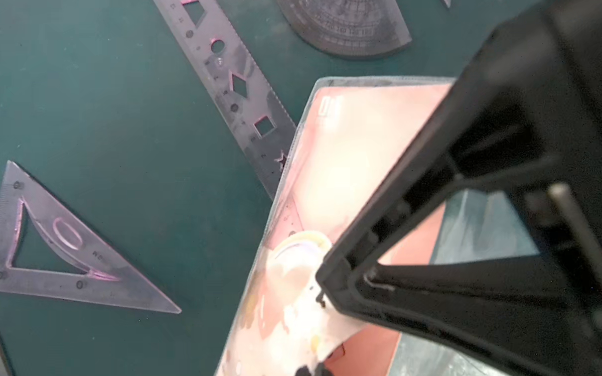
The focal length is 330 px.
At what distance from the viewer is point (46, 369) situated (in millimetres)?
180

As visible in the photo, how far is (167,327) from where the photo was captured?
17.5cm

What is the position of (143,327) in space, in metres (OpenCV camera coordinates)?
(-0.082, 0.069, 0.176)

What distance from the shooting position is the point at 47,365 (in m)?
0.18

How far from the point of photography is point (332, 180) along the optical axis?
0.389 ft

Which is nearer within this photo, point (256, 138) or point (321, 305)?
point (321, 305)

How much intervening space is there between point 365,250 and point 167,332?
0.452 ft

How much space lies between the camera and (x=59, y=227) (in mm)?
189

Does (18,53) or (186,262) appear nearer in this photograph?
(186,262)

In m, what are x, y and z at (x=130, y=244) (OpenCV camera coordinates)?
(-0.091, 0.029, 0.183)

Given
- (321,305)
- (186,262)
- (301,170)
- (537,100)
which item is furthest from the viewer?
(186,262)

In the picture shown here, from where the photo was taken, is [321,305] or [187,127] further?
[187,127]

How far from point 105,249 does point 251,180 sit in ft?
0.28

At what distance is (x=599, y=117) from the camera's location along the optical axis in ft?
0.13

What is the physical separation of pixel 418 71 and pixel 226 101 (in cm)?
10.4

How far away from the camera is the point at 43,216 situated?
0.626ft

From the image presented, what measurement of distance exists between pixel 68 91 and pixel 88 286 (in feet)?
0.34

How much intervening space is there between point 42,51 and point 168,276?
145 mm

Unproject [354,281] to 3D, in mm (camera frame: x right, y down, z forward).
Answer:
(15, 24, 91)

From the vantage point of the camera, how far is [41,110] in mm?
200

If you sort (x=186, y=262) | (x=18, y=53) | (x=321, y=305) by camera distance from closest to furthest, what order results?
(x=321, y=305) < (x=186, y=262) < (x=18, y=53)

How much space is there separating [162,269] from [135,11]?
139 millimetres

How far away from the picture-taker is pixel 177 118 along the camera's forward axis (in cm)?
18.9
